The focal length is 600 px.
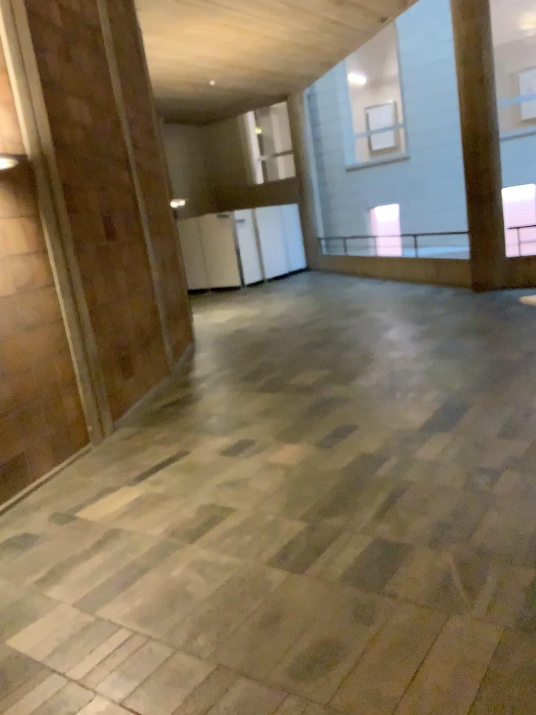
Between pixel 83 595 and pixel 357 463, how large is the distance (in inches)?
69.5

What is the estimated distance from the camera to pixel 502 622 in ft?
7.21

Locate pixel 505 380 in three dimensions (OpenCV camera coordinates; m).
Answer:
(1.92, 0.20, 4.88)

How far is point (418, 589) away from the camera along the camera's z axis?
2.44 meters

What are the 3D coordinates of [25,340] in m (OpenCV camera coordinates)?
(-1.67, -0.10, 4.13)

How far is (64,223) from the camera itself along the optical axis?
4.60 m

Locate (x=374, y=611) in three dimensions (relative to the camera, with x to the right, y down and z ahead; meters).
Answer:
(0.41, 1.00, 2.35)

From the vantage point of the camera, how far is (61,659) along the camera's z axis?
2.35m

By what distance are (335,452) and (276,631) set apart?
5.74 ft

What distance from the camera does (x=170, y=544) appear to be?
3.09m

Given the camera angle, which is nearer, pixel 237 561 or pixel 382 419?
pixel 237 561

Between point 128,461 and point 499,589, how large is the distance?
2.78 meters

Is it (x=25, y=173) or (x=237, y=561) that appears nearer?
(x=237, y=561)

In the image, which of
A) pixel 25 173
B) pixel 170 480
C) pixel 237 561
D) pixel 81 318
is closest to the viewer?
pixel 237 561

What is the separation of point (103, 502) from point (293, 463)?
3.97 feet

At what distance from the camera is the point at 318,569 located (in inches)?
106

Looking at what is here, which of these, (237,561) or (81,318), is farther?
(81,318)

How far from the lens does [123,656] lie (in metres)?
2.31

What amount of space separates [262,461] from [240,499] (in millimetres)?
560

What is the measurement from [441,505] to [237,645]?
4.35 feet

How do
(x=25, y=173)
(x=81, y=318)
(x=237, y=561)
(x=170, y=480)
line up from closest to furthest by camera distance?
(x=237, y=561) → (x=170, y=480) → (x=25, y=173) → (x=81, y=318)

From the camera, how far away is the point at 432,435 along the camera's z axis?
4.01 meters

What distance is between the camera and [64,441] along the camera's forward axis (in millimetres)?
4430
